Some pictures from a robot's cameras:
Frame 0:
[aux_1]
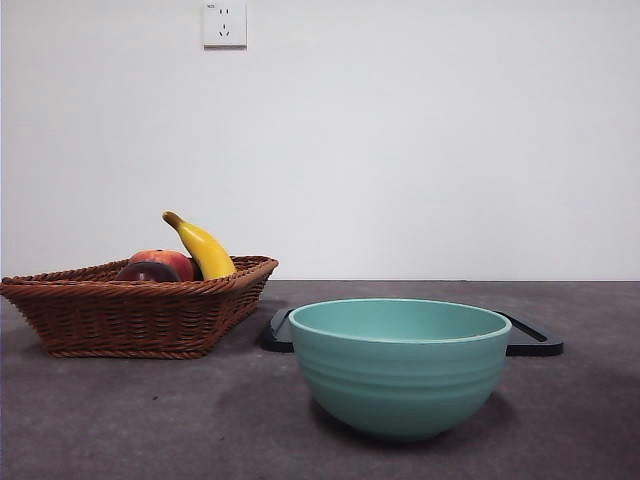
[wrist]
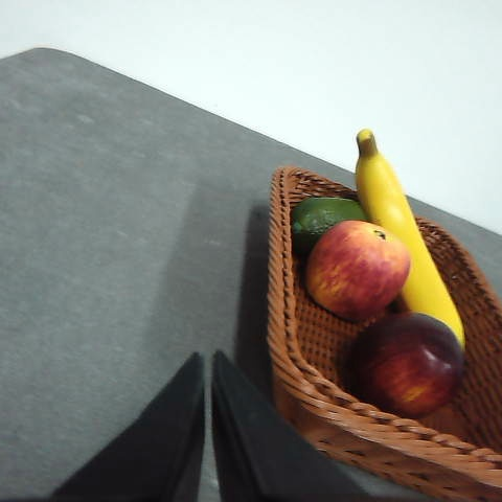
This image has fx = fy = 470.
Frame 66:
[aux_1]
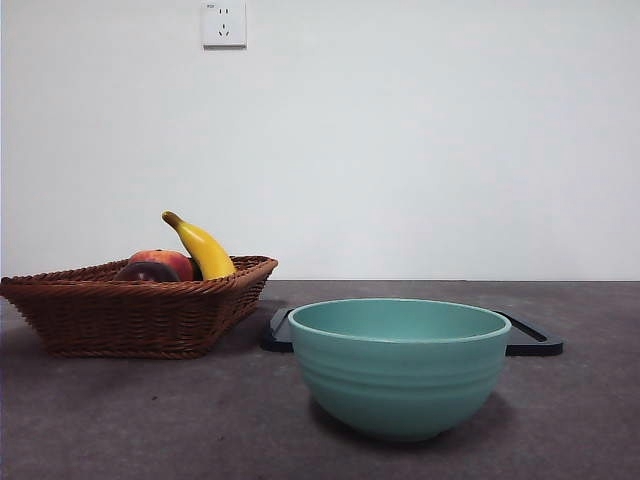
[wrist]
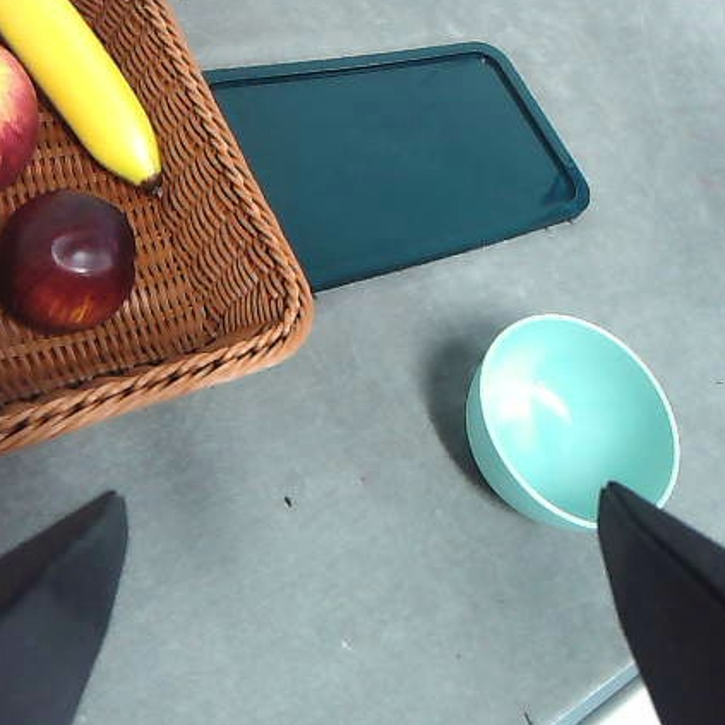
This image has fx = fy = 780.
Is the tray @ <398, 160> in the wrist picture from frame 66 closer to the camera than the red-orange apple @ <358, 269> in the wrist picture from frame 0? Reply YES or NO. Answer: NO
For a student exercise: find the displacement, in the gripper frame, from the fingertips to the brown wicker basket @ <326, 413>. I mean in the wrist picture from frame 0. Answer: right: 5.1 centimeters, down: 7.0 centimeters and forward: 6.8 centimeters
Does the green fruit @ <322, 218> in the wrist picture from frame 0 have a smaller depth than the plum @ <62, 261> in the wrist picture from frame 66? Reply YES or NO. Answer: NO
